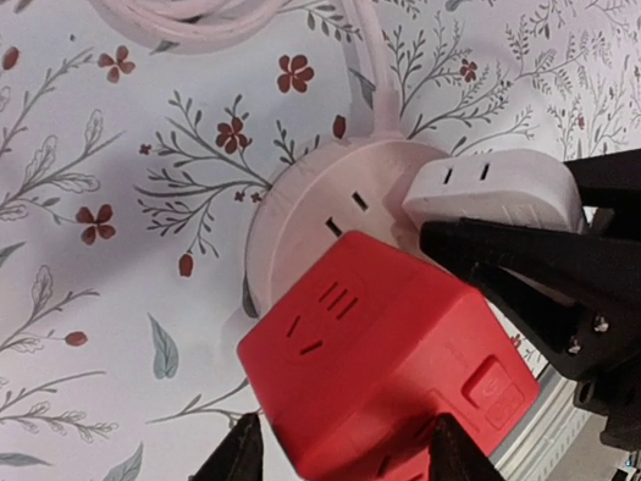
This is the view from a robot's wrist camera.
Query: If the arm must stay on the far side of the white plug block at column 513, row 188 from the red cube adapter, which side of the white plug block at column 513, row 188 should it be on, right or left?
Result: Right
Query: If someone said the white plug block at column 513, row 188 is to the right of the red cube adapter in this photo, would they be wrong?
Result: No
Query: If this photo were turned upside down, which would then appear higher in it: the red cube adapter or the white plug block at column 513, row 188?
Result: The red cube adapter
